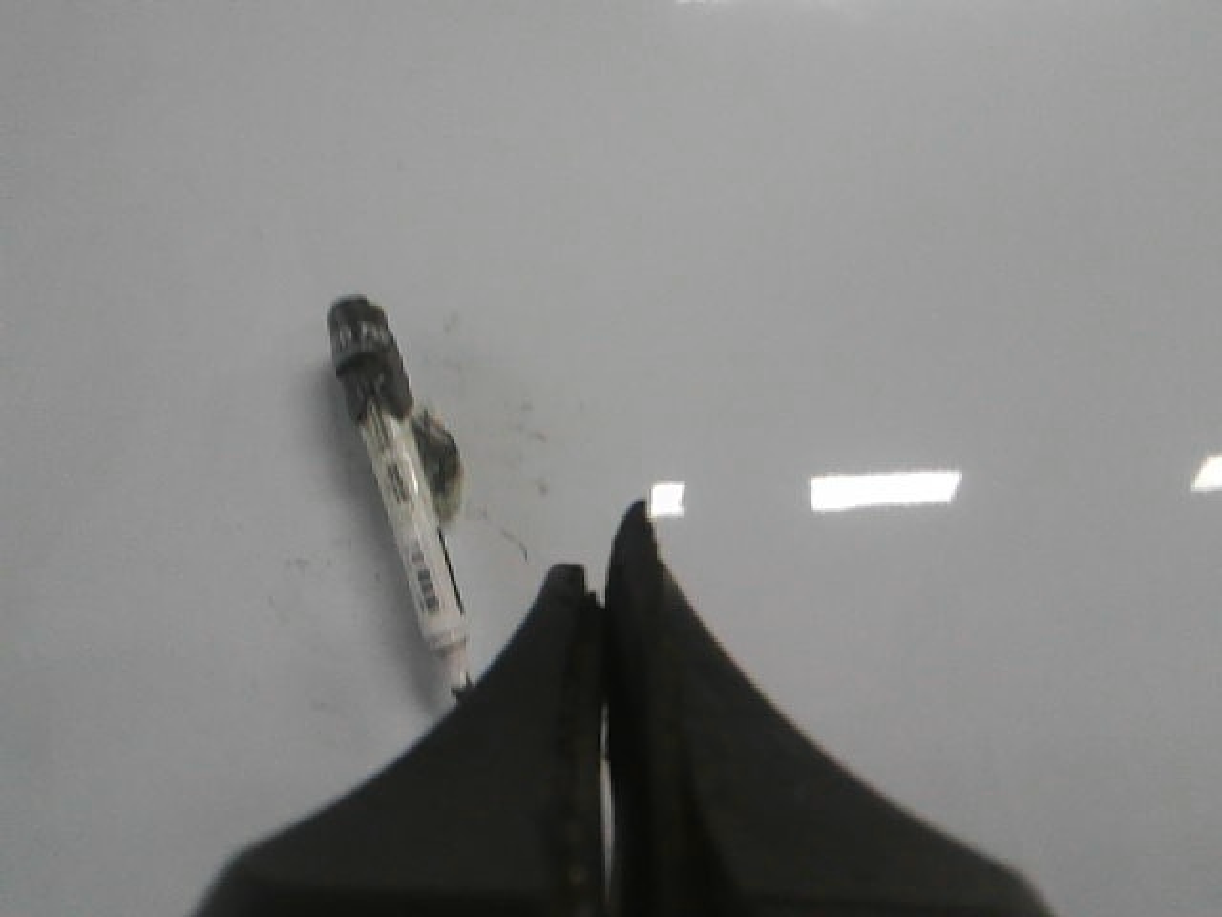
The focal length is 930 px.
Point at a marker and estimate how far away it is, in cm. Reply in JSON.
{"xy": [367, 358], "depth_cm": 31.1}
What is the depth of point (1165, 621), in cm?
33.3
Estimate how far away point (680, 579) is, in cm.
33.3
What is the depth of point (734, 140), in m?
0.357
